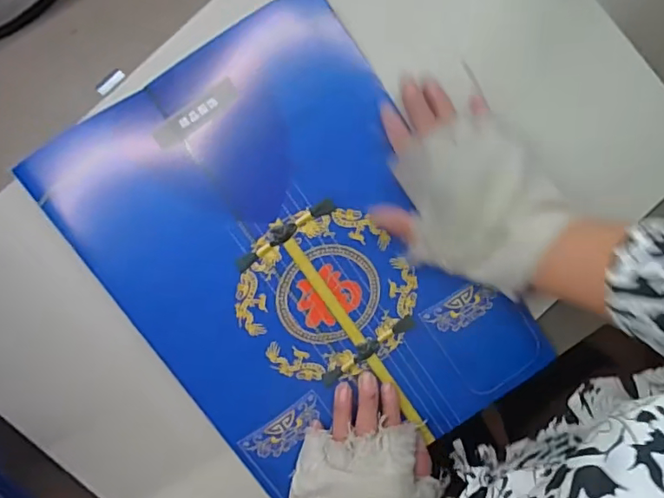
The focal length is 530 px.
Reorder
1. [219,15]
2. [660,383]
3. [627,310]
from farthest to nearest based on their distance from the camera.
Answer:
1. [219,15]
2. [660,383]
3. [627,310]

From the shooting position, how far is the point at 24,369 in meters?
0.486

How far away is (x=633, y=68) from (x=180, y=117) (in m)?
0.396

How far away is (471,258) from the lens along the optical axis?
41.5 cm

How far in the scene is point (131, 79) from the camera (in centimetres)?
46.2

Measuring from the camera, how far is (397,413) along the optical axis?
46.3 cm

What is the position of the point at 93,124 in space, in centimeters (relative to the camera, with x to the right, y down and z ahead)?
(-18.4, -9.8, 45.6)

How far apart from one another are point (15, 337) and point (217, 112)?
25.2 centimetres

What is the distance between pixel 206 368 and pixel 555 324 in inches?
12.33

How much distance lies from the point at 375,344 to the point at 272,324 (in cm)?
9.1

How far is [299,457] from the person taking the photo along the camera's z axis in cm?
46.8

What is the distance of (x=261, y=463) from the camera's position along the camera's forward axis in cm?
47.7

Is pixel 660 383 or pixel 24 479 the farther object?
pixel 24 479

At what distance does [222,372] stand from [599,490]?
33.8cm

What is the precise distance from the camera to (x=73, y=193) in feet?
1.525

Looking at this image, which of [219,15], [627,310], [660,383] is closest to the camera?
[627,310]

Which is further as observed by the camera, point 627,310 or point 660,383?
point 660,383

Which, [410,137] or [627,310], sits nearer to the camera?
[627,310]

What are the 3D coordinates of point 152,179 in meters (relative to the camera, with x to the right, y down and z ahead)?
(-0.142, -0.056, 0.462)

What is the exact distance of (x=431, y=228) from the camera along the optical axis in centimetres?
42.6

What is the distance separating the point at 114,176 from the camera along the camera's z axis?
0.461 meters

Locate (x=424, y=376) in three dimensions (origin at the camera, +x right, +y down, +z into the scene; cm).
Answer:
(8.6, 11.5, 47.4)

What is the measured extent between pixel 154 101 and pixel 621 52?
15.95 inches
